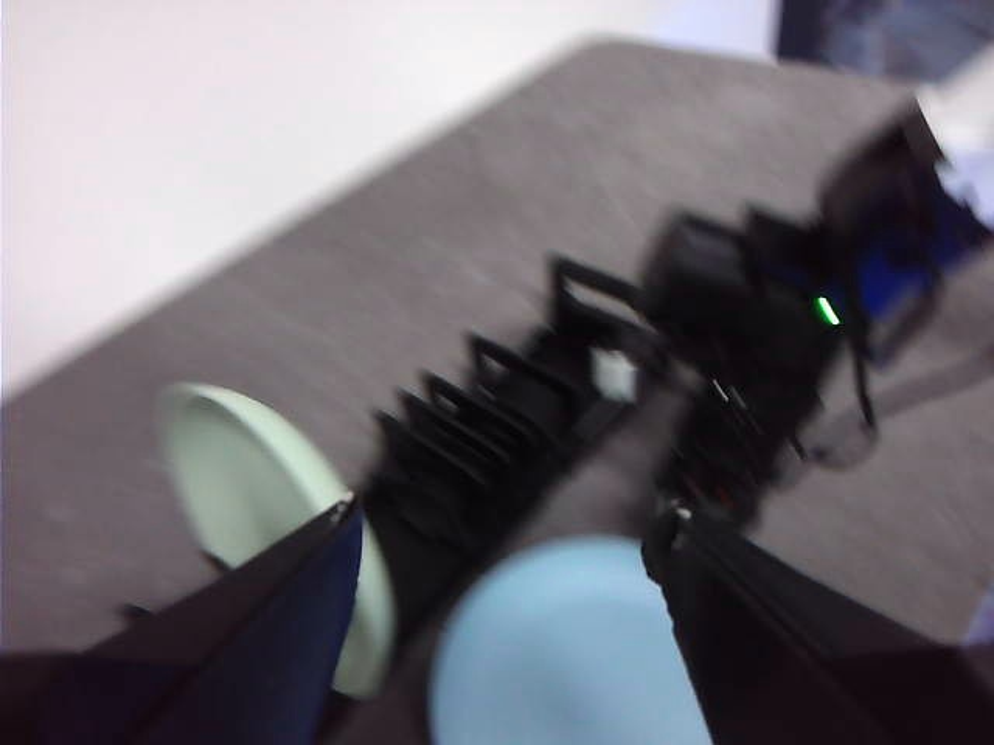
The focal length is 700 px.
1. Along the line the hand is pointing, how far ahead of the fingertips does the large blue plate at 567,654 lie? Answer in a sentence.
For the fingertips to be even with the large blue plate at 567,654, the arm must advance 0.240 metres.
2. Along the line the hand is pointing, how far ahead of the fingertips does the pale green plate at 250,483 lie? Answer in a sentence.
For the fingertips to be even with the pale green plate at 250,483, the arm must advance 0.277 metres.
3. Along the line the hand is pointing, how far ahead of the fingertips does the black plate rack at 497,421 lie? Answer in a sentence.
For the fingertips to be even with the black plate rack at 497,421, the arm must advance 0.332 metres.
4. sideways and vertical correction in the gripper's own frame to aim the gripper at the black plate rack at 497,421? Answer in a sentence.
It's 0.008 metres to the left and 0.131 metres down in the gripper's frame.
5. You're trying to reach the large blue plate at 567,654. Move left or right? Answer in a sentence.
To grasp the large blue plate at 567,654, the jaws have to slide right.
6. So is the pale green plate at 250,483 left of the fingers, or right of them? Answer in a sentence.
The pale green plate at 250,483 lies to the gripper's left.
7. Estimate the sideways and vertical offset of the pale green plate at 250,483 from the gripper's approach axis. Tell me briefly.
Shift 0.162 metres to the left and 0.149 metres down.
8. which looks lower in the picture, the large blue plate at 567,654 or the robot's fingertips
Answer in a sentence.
In the picture, the large blue plate at 567,654 appears lower than the robot's fingertips.
